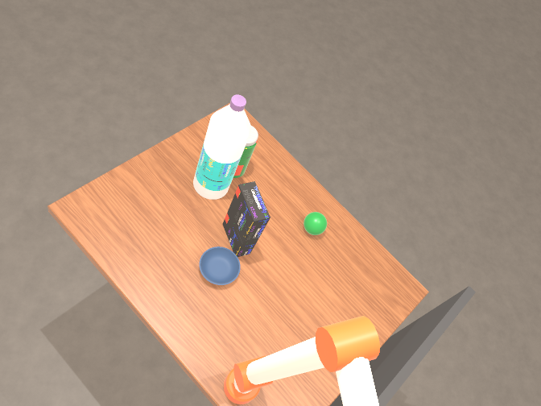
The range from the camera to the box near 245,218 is 111 centimetres.
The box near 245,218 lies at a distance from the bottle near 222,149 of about 15 centimetres.
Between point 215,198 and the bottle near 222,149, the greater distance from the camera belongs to point 215,198.
